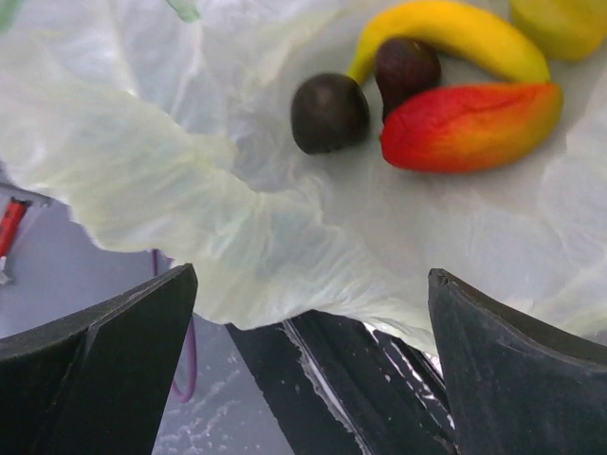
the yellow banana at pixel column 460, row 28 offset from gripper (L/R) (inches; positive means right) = 3.8
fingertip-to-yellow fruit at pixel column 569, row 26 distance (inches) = 8.8
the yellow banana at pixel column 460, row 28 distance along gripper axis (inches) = 7.7
